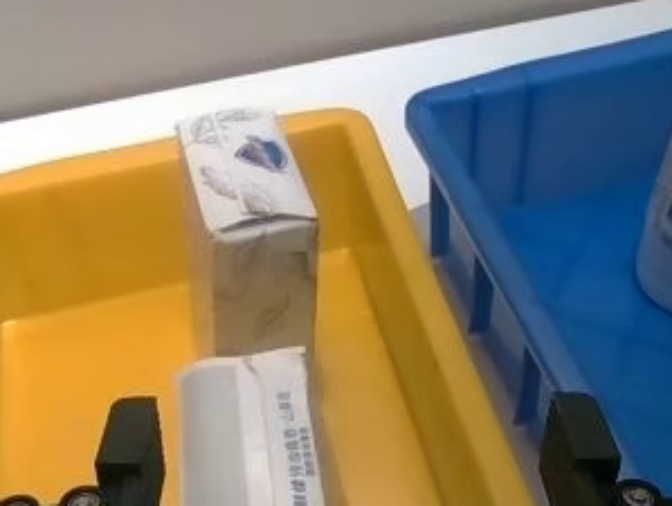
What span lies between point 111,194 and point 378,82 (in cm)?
19.7

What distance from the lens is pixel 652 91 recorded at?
1.273ft

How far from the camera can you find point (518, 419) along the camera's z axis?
0.329 m

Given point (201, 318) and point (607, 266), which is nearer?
point (201, 318)

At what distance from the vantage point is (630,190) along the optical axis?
41.7 cm

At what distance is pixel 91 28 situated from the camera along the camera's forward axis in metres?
0.461

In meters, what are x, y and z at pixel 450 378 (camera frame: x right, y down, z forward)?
(0.035, 0.038, 0.266)

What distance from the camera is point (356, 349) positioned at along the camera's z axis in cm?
36.4

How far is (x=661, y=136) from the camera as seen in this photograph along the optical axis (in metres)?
0.408

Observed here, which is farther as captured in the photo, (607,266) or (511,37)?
(511,37)

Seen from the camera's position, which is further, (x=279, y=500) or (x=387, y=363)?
(x=387, y=363)

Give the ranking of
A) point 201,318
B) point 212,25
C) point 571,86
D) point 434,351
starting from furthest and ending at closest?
point 212,25, point 571,86, point 201,318, point 434,351

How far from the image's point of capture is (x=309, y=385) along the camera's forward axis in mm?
228

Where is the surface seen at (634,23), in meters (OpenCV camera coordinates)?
(0.173, -0.131, 0.524)

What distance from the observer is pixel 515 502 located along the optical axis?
0.234m

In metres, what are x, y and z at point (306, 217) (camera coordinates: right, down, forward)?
(-0.009, -0.011, 0.272)

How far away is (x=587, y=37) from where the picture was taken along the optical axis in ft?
1.701

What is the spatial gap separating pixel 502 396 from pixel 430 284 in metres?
0.073

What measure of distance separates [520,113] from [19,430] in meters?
0.242

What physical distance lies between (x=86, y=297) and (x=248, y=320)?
0.407 feet

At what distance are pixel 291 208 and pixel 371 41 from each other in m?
0.271

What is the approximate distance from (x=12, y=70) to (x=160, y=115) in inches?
3.13

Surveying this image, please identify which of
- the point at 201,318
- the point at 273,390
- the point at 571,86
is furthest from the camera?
the point at 571,86
